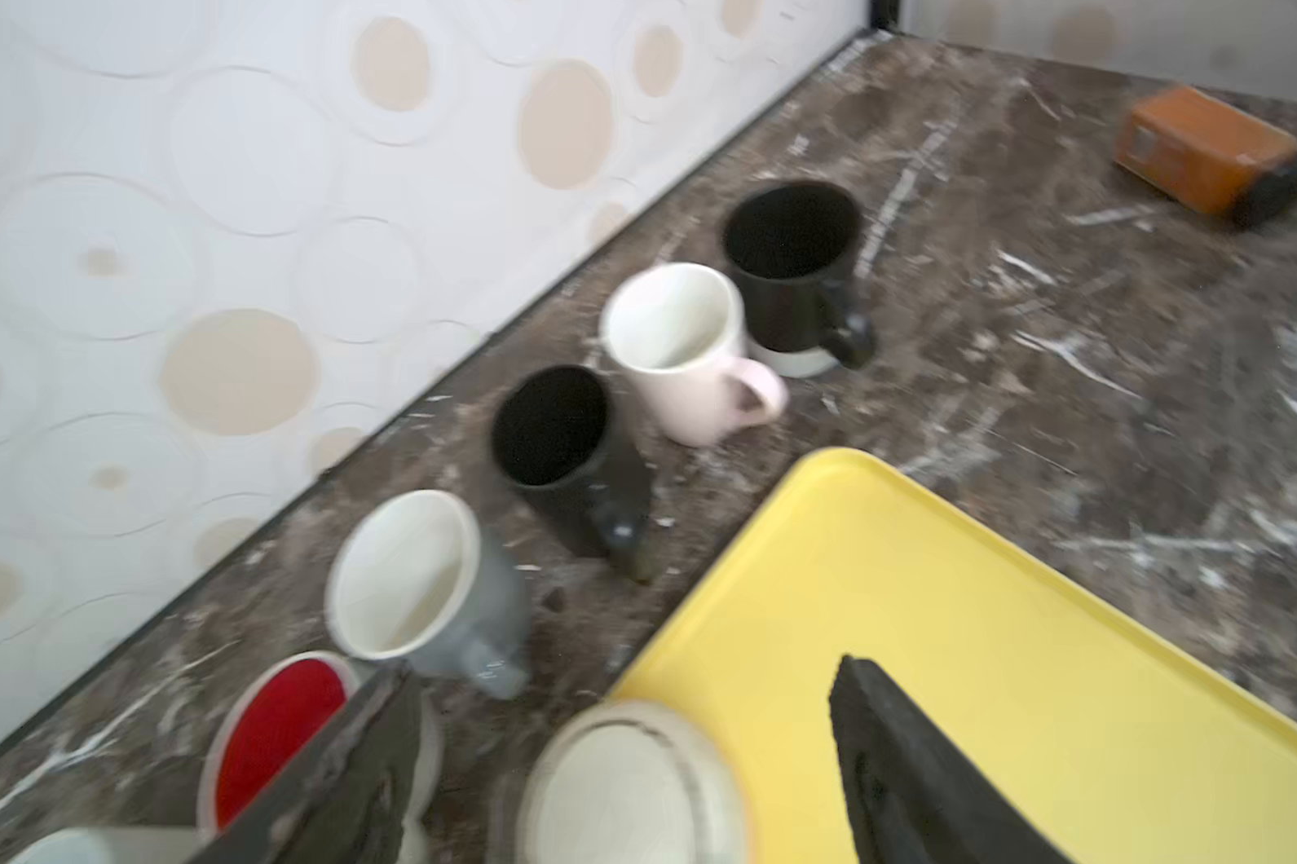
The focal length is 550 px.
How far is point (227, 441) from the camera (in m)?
0.447
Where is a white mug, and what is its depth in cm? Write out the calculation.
Position in the image: (628, 785)
Edges: (525, 783), (737, 783)
Size in pixels = 737 - 525 = 212 px
Actual size ≈ 8.3 cm
Distance = focal length * actual size / size in pixels = 550 * 8.3 / 212 = 21.5 cm
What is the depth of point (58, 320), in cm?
34.9
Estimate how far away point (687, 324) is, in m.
0.357
